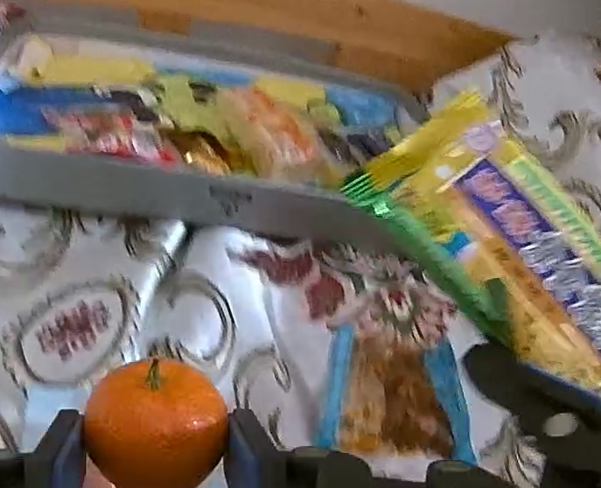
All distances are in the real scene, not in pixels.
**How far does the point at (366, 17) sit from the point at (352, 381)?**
39.6 cm.

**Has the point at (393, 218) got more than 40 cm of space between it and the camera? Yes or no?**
No.

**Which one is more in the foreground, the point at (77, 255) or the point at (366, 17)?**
The point at (77, 255).

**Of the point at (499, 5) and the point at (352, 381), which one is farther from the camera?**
The point at (499, 5).

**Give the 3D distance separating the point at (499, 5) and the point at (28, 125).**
55.7 cm.

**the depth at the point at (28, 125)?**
40.4 cm.

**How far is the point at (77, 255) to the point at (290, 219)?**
12.3 cm.

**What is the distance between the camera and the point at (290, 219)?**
37.3 cm.

